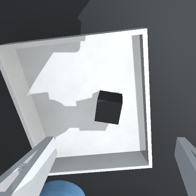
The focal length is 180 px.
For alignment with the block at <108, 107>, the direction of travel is left.
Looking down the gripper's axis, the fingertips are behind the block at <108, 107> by ten centimetres.
